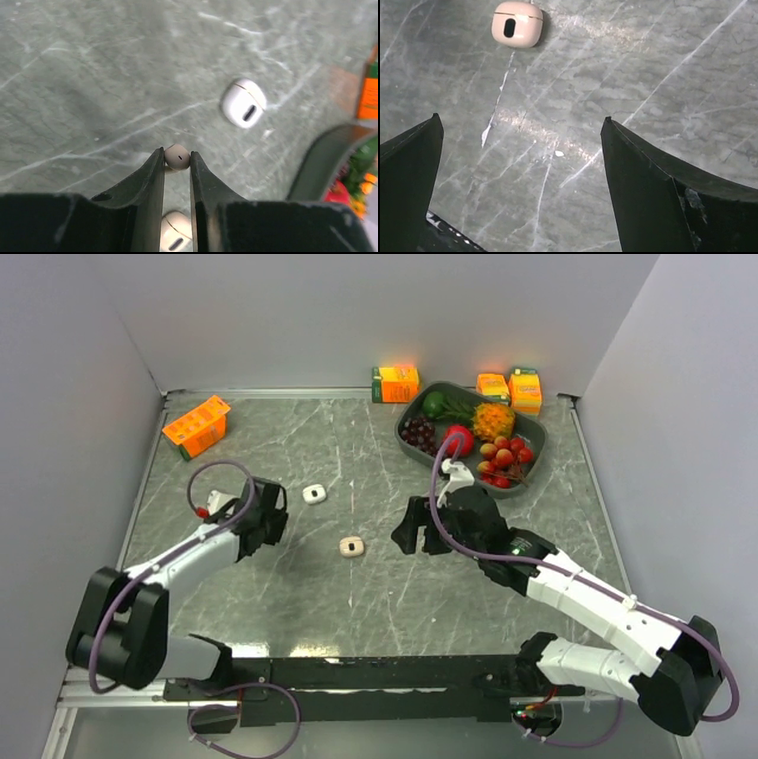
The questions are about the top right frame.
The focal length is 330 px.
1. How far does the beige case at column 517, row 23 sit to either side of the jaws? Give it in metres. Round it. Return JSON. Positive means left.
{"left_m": 0.01}
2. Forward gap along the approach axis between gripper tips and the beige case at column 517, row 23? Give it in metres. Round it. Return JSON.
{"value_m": 0.17}
